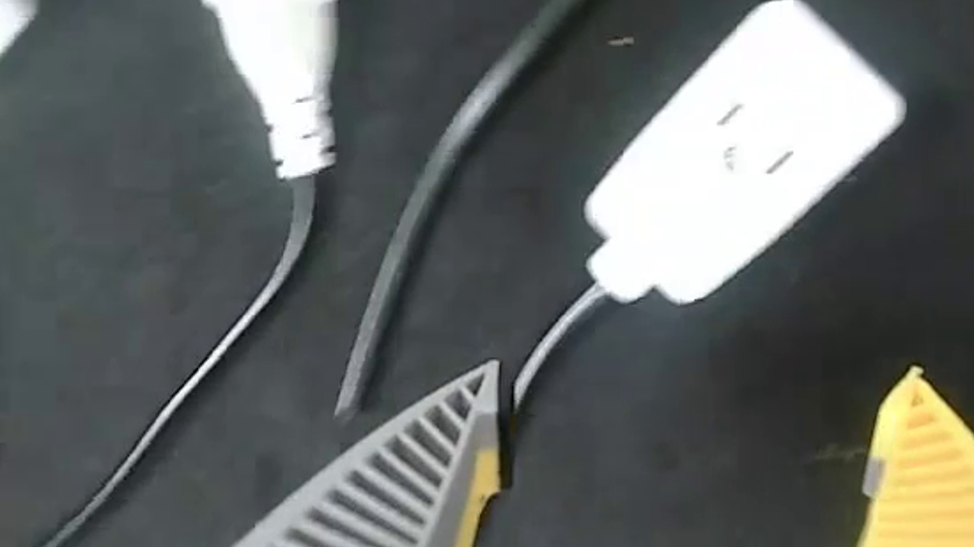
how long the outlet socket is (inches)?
2.5
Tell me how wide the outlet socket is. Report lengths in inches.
1.2
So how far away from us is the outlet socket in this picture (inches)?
5.6
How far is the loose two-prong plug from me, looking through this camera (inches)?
6.2
